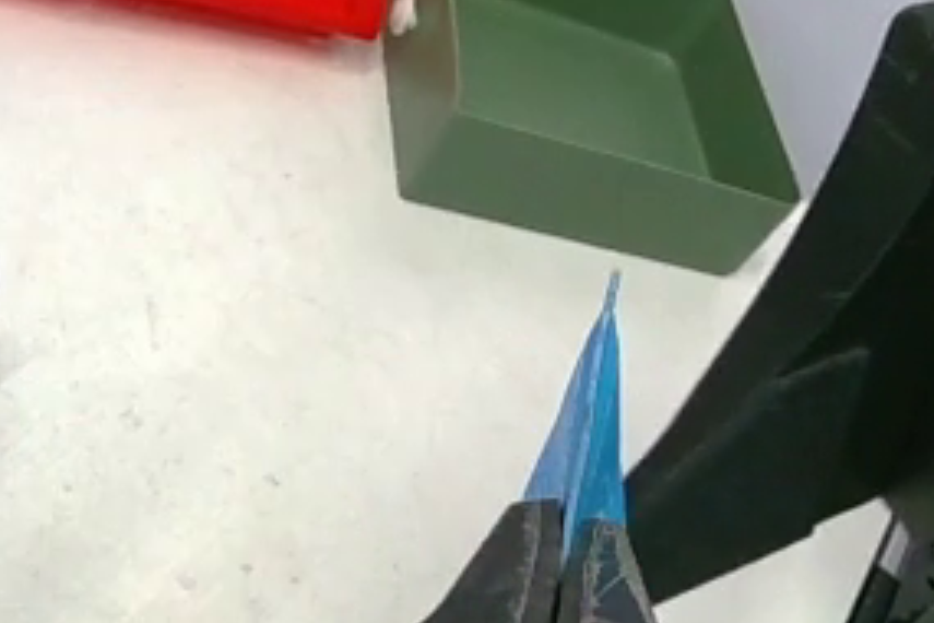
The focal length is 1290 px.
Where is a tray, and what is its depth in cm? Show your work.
Location: (575, 86)
Edges: (394, 26), (772, 119)
Size in the image = √((772 - 394)² + (119 - 26)²) = 389 px
Real size ≈ 20.8 cm
Depth = focal length × real size / size in the image = 1290 × 20.8 / 389 = 69.0 cm
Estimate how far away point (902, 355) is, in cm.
21.8
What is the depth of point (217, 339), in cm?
49.3
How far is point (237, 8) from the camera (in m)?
0.58
